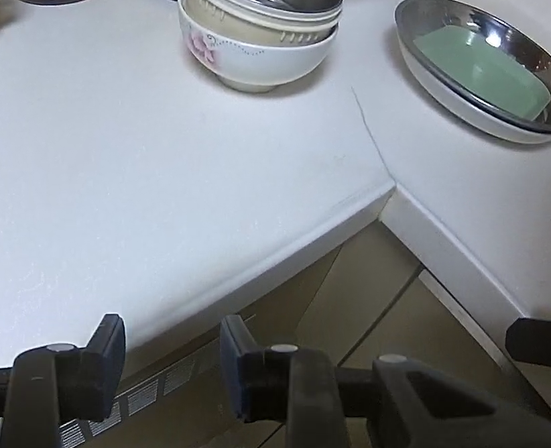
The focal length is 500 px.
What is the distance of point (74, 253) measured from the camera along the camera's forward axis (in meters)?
0.271

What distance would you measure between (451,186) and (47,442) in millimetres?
365

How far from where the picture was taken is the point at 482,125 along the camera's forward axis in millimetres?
406

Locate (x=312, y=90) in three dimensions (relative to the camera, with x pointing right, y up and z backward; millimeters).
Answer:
(34, 113, -416)

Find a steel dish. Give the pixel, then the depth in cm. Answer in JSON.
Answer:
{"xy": [442, 21], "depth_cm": 49.9}

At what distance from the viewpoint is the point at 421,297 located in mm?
422

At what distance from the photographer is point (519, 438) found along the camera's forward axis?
0.067 meters

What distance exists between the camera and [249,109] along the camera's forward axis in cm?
38.2

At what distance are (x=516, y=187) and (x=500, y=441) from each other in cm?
38.4

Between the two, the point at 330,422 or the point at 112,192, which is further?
the point at 112,192

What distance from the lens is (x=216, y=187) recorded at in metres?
0.326

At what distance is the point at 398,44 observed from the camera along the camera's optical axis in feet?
1.665

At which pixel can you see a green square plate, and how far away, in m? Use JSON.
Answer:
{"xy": [482, 74], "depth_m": 0.494}

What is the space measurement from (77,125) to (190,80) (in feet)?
0.341

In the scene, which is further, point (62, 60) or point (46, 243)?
point (62, 60)

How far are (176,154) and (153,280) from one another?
0.333 feet

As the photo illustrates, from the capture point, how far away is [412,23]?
47.0 centimetres

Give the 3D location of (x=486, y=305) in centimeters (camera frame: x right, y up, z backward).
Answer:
(15.5, -5.8, -33.8)

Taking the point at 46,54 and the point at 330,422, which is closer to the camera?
the point at 330,422
